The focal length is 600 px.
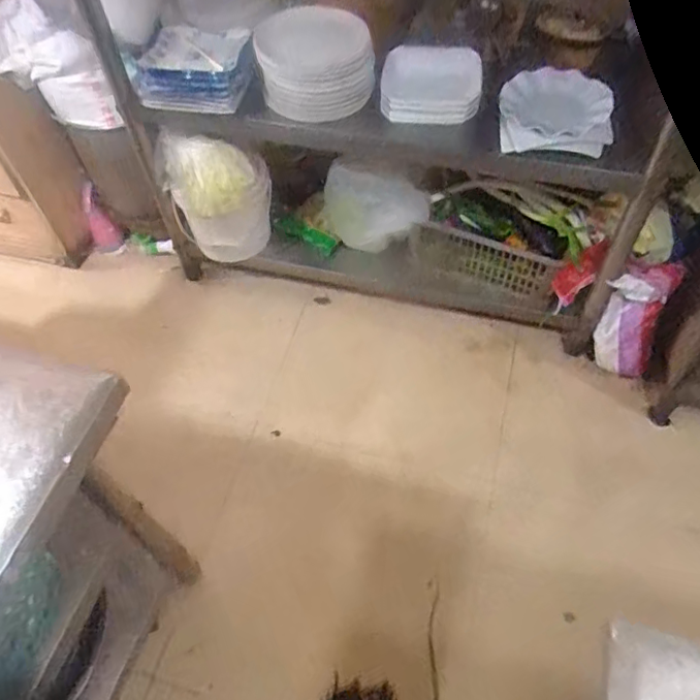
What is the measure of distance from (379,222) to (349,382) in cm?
43.8

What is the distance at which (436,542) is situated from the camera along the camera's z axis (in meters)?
1.434

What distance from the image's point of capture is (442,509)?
1.480 meters

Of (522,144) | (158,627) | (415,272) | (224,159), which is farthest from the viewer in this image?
(415,272)

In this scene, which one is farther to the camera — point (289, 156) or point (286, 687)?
point (289, 156)

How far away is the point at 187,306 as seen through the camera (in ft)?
5.457

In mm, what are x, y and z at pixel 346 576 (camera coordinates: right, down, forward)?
(-8, 524, 1399)

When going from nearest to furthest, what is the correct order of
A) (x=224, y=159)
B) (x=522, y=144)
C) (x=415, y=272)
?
(x=522, y=144) < (x=224, y=159) < (x=415, y=272)

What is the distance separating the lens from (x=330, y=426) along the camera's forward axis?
62.74 inches

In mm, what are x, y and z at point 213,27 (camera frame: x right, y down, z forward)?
(-301, -709, 1329)

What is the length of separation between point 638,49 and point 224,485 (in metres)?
1.339

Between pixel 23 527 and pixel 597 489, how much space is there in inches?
50.98

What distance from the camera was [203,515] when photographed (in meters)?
1.458

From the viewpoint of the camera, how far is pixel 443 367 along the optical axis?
166.5 centimetres

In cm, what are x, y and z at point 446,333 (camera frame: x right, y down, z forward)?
(26.5, -4.4, 166.2)

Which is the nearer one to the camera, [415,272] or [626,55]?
[626,55]

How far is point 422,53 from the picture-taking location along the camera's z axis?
122.5cm

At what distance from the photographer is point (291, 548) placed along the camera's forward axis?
1.445 meters

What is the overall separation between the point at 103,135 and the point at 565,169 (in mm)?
1158

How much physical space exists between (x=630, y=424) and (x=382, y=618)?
78.3 centimetres

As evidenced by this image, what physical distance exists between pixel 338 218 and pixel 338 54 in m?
0.448

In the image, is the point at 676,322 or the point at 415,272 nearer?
the point at 676,322

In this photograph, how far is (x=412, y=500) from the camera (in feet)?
4.910
